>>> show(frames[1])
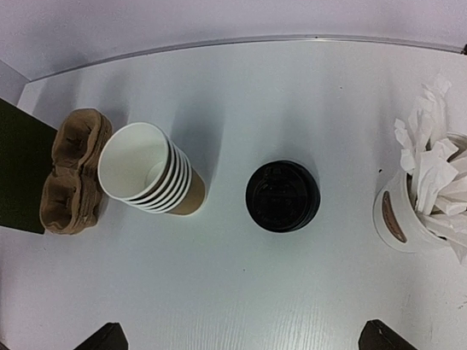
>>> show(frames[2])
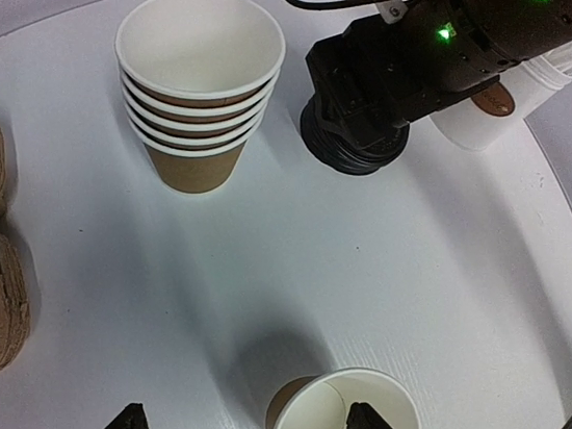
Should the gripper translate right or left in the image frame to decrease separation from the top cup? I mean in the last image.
left
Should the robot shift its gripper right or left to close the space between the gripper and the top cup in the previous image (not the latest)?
left
